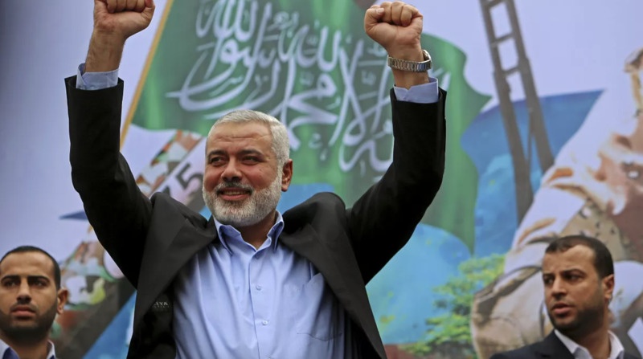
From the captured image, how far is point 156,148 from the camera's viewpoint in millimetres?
8570

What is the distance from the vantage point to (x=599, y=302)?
7.35 metres

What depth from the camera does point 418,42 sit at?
4164 mm

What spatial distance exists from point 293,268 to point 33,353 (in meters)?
3.52

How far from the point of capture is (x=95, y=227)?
4160 mm

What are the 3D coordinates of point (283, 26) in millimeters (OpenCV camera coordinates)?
(-181, -727, 8875)

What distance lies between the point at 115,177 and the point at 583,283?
3646 millimetres

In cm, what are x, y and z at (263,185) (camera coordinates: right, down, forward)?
(-14, 1, 449)

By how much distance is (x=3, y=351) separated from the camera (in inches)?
299

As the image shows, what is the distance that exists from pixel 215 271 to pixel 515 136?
417 centimetres

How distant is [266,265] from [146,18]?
0.68 meters

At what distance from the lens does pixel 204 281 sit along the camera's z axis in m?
4.27

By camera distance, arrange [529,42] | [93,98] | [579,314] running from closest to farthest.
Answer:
[93,98] → [579,314] → [529,42]

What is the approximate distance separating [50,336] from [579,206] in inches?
93.1

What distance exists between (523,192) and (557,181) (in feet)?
0.50

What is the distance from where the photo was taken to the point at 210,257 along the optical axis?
4.37m

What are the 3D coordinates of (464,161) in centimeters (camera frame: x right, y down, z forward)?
(63, -8, 832)

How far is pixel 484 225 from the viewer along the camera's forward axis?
8.20 metres

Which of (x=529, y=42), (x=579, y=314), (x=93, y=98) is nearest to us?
(x=93, y=98)

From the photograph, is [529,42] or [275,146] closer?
[275,146]

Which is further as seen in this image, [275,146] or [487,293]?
[487,293]

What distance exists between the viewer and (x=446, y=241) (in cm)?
818

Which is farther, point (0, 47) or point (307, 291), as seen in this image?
point (0, 47)
